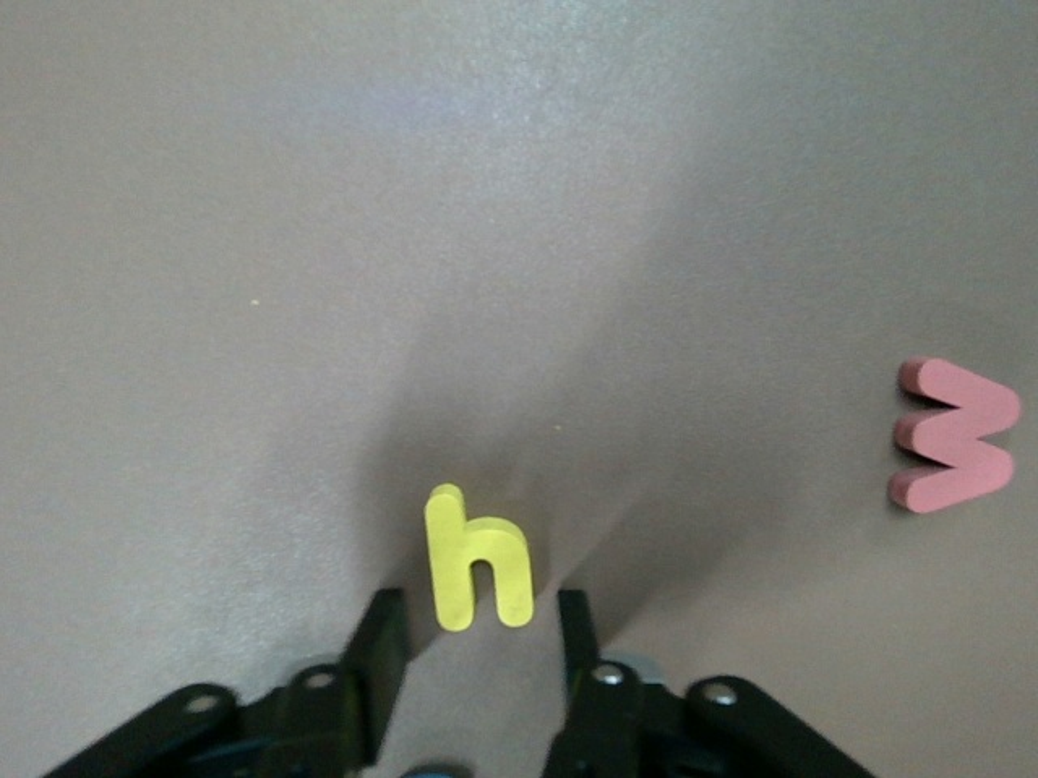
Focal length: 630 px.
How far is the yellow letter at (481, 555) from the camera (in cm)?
14.5
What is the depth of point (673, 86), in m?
0.142
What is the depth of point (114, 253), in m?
0.147
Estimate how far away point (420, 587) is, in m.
0.156
